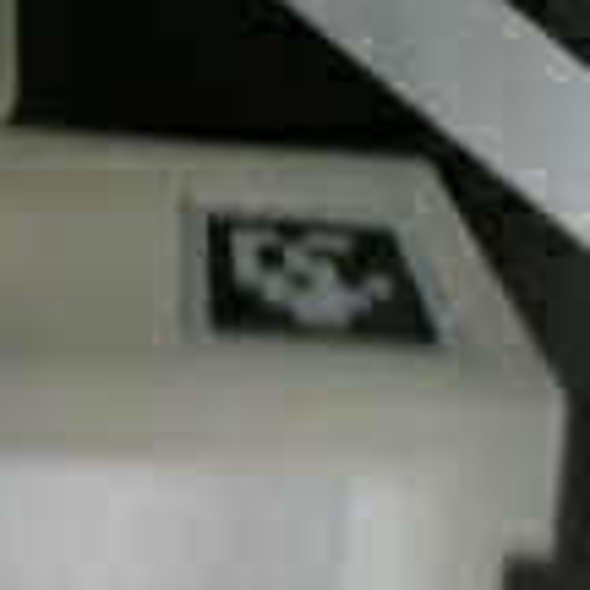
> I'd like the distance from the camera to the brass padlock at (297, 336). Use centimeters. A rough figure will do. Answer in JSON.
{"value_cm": null}
> Depth to the small black-and-white square tag at (314, 275), please. Use centimeters. A rough figure will do. Answer in JSON.
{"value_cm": 8}
